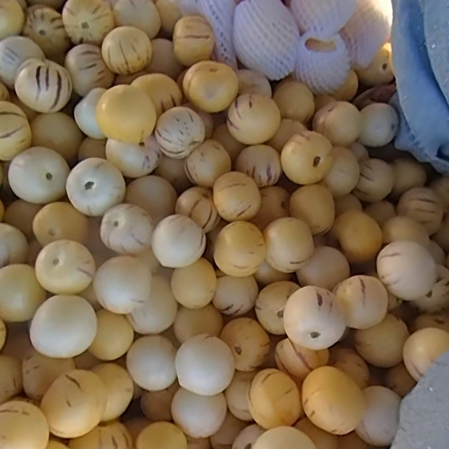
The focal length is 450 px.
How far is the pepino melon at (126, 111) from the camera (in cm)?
45.7
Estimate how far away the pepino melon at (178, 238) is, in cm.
44.5
